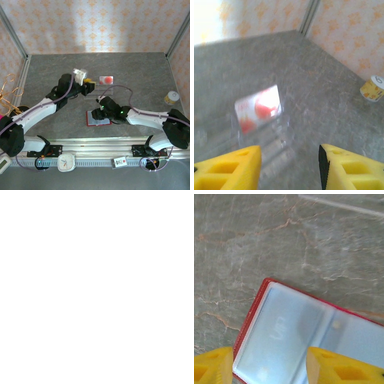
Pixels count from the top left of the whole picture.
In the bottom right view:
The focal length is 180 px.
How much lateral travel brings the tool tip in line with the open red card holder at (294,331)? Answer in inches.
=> right: 0.9
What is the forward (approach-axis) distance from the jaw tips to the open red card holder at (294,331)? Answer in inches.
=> 2.1
